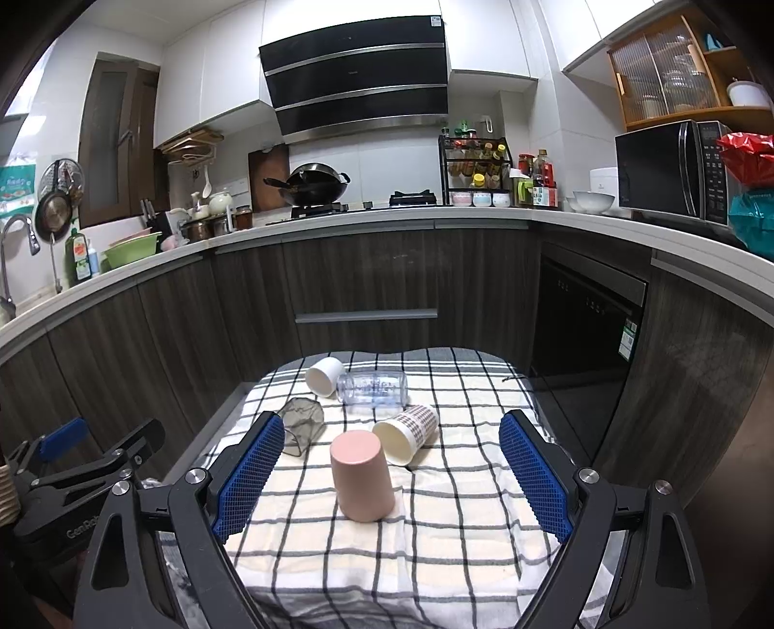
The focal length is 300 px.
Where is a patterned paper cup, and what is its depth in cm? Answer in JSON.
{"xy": [406, 433], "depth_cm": 38.8}
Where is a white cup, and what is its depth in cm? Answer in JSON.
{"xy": [322, 376], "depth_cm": 56.4}
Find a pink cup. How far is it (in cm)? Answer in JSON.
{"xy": [362, 481], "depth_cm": 29.4}
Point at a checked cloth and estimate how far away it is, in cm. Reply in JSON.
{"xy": [435, 541], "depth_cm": 28.2}
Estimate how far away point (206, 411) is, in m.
1.08
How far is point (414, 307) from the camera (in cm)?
115.7
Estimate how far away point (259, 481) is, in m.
0.09
